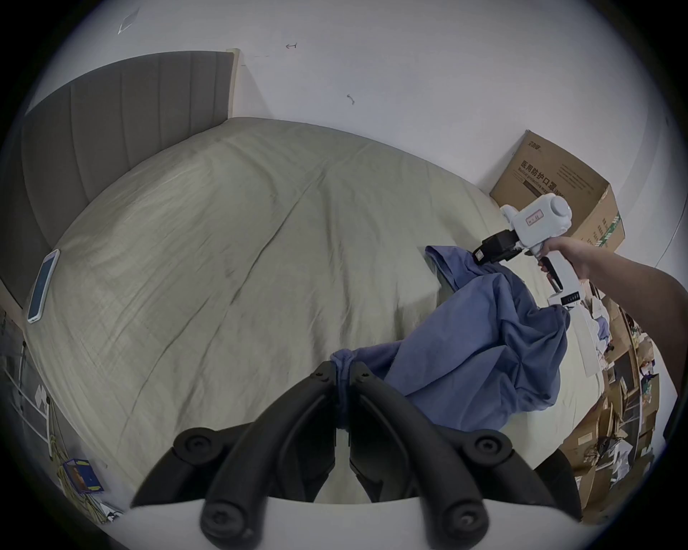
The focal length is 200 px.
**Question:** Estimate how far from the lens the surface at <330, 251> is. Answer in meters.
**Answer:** 0.281 meters

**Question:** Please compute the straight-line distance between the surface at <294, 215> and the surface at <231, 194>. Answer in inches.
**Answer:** 5.1 inches

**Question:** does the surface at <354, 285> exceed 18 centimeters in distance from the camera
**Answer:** yes

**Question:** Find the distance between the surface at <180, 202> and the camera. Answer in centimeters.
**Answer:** 26.6 centimeters

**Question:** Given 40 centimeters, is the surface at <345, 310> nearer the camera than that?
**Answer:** yes

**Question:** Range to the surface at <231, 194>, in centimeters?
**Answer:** 30.8 centimeters

